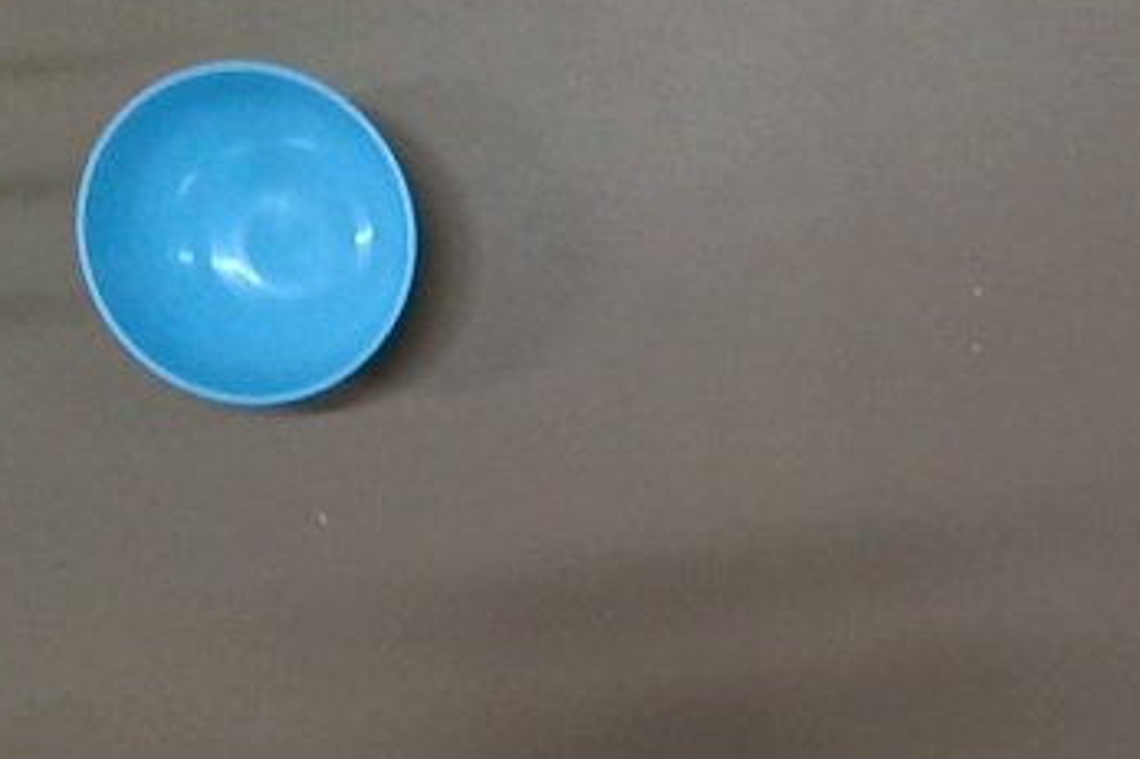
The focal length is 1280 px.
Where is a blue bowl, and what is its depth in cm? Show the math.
Pixel: (248, 231)
Edges: (248, 64), (248, 405)
Size in pixels = 405 − 64 = 341 px
True size ≈ 13.6 cm
Distance = focal length × true size ÷ size in pixels = 1280 × 13.6 ÷ 341 = 51.0 cm
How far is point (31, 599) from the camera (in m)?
0.569
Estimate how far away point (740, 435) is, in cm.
56.4
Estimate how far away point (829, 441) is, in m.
0.565
